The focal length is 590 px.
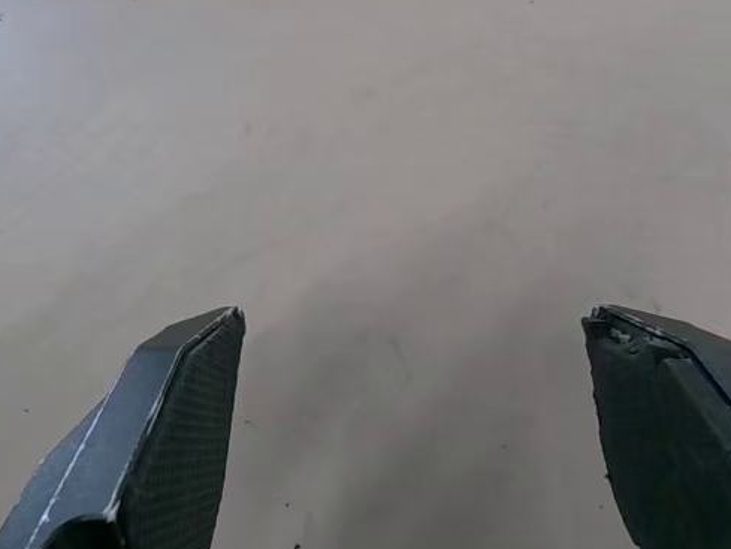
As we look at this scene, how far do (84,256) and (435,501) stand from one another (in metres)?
0.10

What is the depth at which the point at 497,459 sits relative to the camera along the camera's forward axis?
9.9cm

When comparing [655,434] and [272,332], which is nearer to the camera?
[655,434]

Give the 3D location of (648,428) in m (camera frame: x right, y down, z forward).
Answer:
(0.037, 0.020, 0.077)

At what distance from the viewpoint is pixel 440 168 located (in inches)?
5.95

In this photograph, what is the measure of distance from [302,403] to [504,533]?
0.04m

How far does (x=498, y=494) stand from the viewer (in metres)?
0.10

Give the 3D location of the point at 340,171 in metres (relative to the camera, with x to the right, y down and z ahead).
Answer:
(-0.007, -0.026, 0.151)

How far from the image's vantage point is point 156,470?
0.06 meters

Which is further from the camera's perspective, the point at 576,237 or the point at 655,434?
the point at 576,237

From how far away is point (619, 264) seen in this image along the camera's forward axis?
12.9 cm

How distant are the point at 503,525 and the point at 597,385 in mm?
26

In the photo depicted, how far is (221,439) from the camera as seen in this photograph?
0.09 m

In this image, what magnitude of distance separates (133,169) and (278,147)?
38 mm

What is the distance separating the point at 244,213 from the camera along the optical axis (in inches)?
5.62

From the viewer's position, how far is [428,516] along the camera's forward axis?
96 mm

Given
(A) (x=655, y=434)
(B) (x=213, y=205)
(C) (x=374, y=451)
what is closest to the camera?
(A) (x=655, y=434)

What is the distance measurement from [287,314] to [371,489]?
0.04m

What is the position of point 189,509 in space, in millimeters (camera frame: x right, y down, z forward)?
(-22, 29, 72)

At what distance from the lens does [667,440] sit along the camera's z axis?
0.238ft

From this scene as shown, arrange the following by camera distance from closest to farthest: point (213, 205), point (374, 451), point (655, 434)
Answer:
point (655, 434) → point (374, 451) → point (213, 205)

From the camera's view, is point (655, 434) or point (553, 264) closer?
point (655, 434)

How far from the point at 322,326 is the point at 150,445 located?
62 mm
